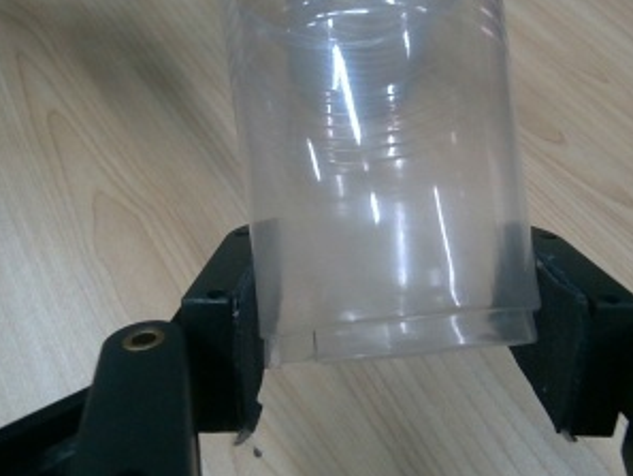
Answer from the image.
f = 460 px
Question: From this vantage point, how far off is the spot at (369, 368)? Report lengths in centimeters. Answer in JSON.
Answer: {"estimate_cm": 18.7}

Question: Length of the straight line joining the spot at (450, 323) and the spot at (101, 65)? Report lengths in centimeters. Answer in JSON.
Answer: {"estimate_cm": 25.5}

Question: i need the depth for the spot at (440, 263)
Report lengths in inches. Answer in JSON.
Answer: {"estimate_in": 2.9}

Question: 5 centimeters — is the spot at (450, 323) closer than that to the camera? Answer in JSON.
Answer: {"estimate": false}

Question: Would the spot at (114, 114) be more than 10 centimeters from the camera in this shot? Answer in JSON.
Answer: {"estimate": true}

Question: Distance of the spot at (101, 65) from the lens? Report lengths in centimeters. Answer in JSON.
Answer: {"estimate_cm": 25.9}

